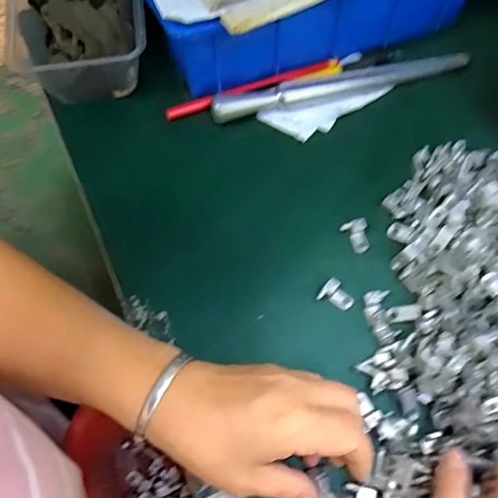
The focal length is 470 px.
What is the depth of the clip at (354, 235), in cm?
36.5
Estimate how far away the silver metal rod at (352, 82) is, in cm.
42.1
